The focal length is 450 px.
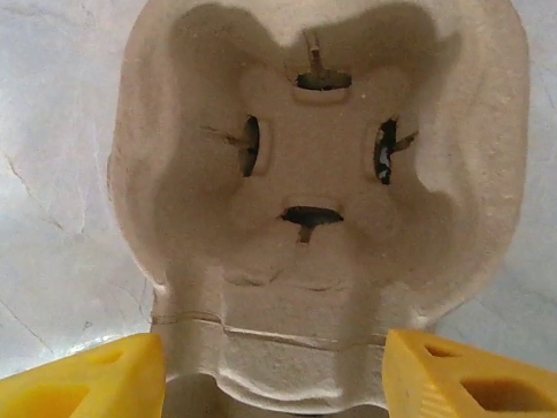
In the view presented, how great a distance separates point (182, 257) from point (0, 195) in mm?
151

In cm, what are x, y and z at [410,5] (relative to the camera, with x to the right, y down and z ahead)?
(3.6, -5.6, 12.2)

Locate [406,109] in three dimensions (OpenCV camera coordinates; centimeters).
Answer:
(4.1, -3.1, 14.3)

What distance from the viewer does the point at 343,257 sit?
130mm

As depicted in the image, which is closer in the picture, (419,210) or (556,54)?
(419,210)

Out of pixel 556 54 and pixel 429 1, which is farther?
pixel 556 54

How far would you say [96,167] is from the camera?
0.218 metres

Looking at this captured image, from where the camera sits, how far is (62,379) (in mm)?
72

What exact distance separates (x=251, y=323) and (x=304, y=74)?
0.086 meters

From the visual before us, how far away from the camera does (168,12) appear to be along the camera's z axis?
0.421 ft

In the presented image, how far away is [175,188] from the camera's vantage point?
0.135m

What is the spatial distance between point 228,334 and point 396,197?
69 mm

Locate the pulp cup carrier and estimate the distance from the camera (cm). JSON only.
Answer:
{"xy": [317, 162], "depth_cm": 16.0}

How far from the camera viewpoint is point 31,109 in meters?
0.225

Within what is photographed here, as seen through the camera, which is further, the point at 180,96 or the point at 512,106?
the point at 180,96

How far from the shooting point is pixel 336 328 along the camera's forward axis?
0.375 ft

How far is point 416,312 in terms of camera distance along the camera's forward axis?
113 millimetres
